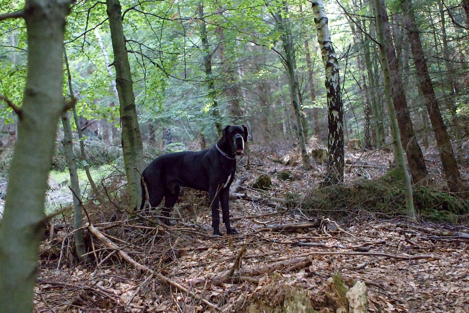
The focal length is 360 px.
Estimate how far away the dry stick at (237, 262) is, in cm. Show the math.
Endpoints: (246, 245), (230, 277)
Physical size ≈ 38.7 cm
Size in pixels = √((246 − 230)² + (277 − 245)²) = 36 px
Depth = focal length × physical size / size in pixels = 360 × 38.7 / 36 = 387.0 cm
